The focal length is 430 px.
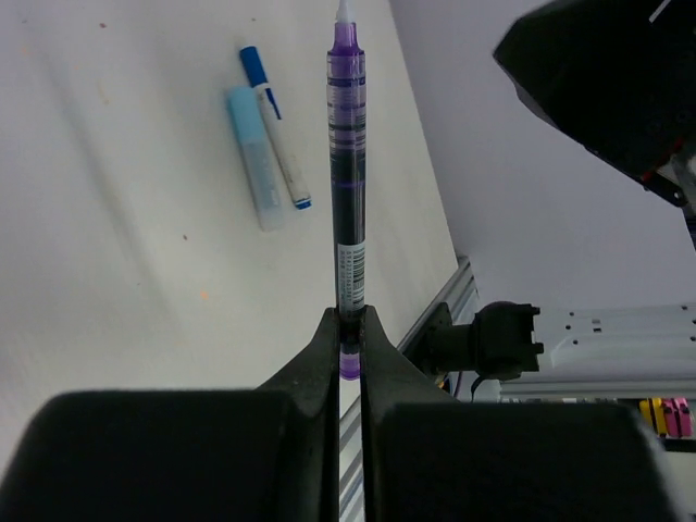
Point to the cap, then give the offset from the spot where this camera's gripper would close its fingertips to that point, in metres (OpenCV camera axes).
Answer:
(253, 158), offset (-0.079, -0.103, 0.194)

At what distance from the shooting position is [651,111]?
0.550 ft

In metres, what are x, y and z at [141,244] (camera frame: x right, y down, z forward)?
(-0.130, -0.011, 0.259)

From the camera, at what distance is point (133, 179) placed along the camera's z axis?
26.1 cm

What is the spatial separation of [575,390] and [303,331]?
2.223 ft

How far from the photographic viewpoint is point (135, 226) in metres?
0.257

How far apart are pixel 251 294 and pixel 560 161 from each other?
62.0cm

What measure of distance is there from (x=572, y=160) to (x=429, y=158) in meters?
0.241

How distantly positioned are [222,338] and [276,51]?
11.10 inches

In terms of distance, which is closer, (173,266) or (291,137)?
(173,266)

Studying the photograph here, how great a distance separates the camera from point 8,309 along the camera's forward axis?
19.6cm

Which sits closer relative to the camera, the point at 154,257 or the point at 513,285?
the point at 154,257

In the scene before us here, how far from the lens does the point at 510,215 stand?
2.598 ft

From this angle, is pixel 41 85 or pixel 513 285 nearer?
pixel 41 85

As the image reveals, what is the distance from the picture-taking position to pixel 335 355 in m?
0.101

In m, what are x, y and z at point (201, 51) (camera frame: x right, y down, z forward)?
(-0.118, -0.163, 0.327)

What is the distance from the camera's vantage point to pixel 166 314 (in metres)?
0.266

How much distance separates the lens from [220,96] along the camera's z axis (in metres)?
0.336
